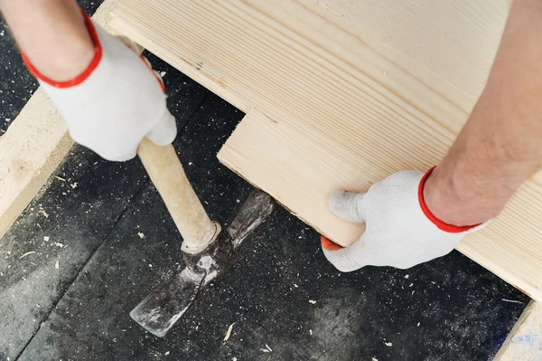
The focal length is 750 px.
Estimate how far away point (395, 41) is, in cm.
83.9
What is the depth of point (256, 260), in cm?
99.4
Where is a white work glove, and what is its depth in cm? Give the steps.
Position in the image: (392, 225)
Edges: (322, 238), (486, 222)
Size in the image = sqrt((486 - 322)^2 + (238 - 222)^2) = 165 px
Physical size ≈ 17.1 cm
Depth = focal length * physical size / size in the image = 750 * 17.1 / 165 = 77.7 cm
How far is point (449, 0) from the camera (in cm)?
83.4
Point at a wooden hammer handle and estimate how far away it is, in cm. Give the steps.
Position in the image: (177, 194)
Edges: (146, 138), (205, 245)
Size in the image = sqrt((205 - 146)^2 + (245 - 138)^2) = 122 px
Physical size ≈ 12.6 cm
Depth = focal length * physical size / size in the image = 750 * 12.6 / 122 = 77.5 cm
